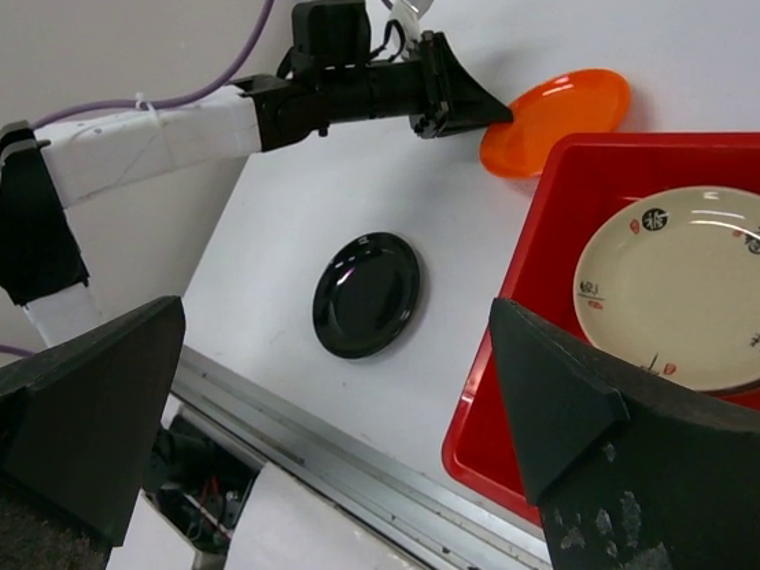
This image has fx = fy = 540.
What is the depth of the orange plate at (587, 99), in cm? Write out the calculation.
True size ≈ 15.4 cm
Edges: (482, 162), (624, 80)
Size in pixels = √((624 - 482)² + (162 - 80)²) = 164 px
Distance = focal length · true size / size in pixels = 540 · 15.4 / 164 = 50.7 cm
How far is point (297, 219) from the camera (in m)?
0.769
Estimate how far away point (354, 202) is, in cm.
70.3
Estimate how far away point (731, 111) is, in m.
0.443
